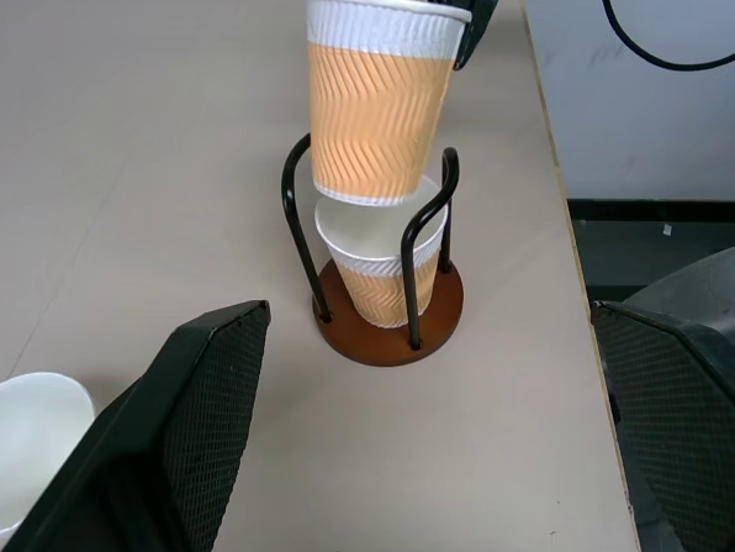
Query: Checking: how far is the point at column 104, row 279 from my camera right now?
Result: 384mm
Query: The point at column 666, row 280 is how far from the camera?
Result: 498mm
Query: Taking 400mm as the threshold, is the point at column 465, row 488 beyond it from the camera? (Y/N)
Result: N
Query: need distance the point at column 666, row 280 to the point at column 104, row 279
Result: 535mm
